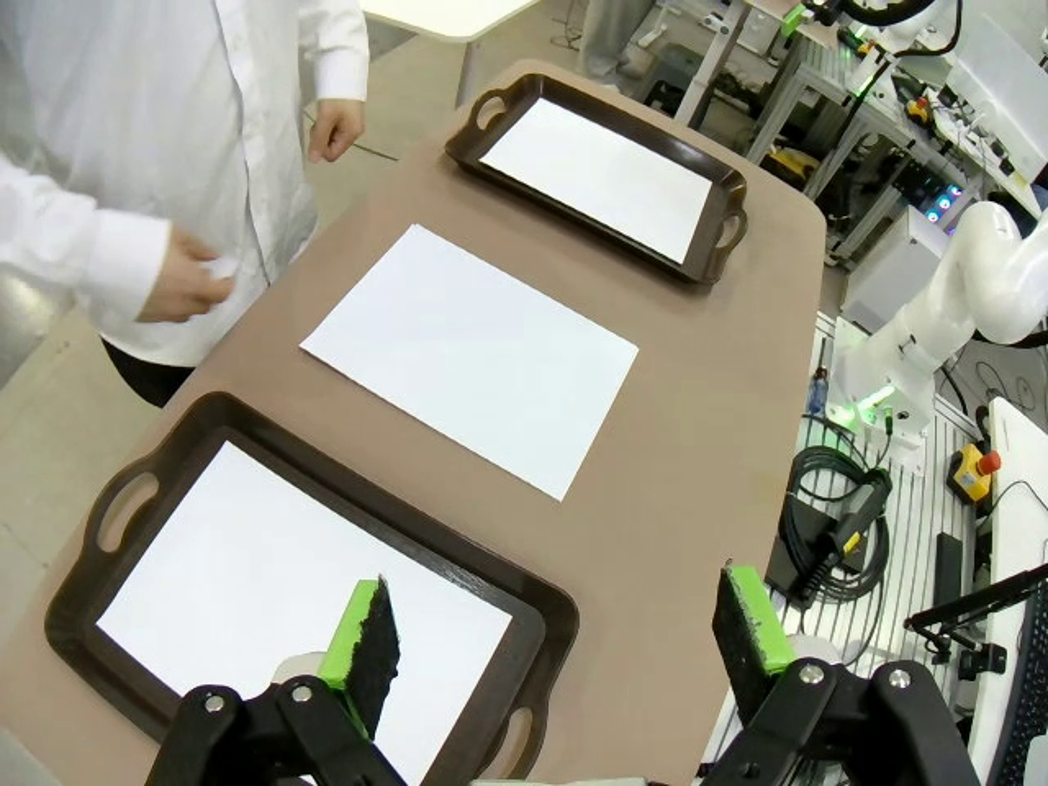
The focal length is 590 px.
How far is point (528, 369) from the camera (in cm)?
60.9
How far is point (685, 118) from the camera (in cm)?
201.7
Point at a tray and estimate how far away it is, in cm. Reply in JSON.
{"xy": [526, 664], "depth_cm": 46.6}
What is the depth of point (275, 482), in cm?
48.7
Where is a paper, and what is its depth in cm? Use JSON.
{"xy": [442, 334], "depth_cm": 60.5}
